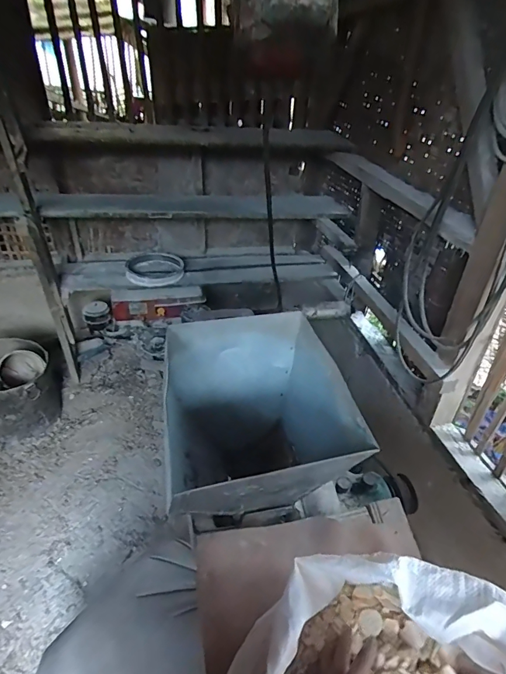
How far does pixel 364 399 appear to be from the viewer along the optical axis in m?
1.672

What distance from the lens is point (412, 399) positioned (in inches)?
54.17

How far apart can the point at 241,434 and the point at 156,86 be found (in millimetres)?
1626

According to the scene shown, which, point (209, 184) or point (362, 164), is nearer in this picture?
point (362, 164)

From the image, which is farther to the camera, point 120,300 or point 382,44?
point 120,300

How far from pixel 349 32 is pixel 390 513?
5.489ft

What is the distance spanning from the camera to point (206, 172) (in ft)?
5.815

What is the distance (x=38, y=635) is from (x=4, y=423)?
30.60 inches

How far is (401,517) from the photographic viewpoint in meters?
0.594

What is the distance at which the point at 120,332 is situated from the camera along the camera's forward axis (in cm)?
197.6

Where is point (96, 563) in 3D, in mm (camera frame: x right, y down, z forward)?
(-527, 766, 1328)

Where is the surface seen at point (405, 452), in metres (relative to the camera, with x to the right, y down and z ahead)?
(0.529, 0.403, 1.367)

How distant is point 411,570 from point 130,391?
1.746 metres

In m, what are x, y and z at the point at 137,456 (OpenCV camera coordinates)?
(-0.500, 0.515, 1.698)

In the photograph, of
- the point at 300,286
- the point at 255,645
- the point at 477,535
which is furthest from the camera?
the point at 300,286

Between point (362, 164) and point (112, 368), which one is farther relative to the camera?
point (112, 368)

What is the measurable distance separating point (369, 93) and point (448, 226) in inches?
27.03

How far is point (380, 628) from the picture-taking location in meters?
0.452

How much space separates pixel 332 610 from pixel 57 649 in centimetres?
74.4

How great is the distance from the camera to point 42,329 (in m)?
2.026

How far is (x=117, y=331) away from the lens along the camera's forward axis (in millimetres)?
1973

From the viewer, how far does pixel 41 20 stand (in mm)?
1332

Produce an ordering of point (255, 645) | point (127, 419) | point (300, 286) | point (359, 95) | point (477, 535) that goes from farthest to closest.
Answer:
point (300, 286) → point (127, 419) → point (359, 95) → point (477, 535) → point (255, 645)
